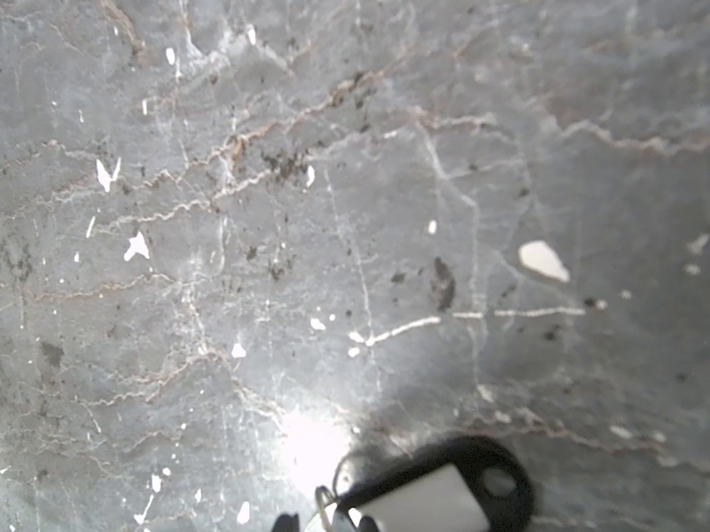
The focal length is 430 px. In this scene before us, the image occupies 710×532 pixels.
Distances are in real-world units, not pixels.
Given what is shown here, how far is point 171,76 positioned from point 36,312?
0.103m

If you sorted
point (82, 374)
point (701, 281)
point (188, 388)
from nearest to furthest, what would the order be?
point (701, 281)
point (188, 388)
point (82, 374)

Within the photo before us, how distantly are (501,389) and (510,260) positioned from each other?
2.4 cm

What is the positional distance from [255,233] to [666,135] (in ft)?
0.276

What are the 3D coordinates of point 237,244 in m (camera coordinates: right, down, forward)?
(-0.031, -0.005, 0.112)

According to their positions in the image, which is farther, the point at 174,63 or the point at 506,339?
the point at 174,63

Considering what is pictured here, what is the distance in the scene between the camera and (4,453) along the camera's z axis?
0.177 meters

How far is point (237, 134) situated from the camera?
10.9cm

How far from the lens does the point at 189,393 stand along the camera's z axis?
12.5 centimetres

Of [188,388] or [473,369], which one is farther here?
[188,388]

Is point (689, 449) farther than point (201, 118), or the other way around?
point (201, 118)

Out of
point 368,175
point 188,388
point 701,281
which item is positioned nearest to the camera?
point 701,281

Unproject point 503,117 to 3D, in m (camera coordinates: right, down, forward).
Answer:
(0.027, -0.025, 0.083)

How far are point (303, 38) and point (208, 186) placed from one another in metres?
0.042

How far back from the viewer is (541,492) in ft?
0.282

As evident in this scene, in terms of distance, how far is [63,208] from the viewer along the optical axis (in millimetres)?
142

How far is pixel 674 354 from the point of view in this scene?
7.5 cm

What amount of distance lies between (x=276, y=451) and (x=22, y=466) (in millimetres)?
137

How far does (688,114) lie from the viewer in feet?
0.237

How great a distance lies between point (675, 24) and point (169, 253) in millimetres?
119

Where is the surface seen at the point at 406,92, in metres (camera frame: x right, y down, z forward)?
(0.010, -0.033, 0.090)

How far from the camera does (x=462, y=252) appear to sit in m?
0.088

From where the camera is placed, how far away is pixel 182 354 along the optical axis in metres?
0.124
